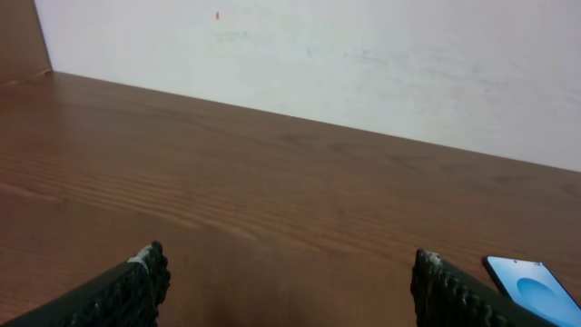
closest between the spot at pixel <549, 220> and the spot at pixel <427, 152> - the spot at pixel <549, 220>
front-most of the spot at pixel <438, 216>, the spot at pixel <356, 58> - the spot at pixel <438, 216>
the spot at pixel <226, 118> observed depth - 56.0 cm
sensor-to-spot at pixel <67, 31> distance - 57.6 cm
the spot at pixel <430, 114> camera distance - 58.9 cm
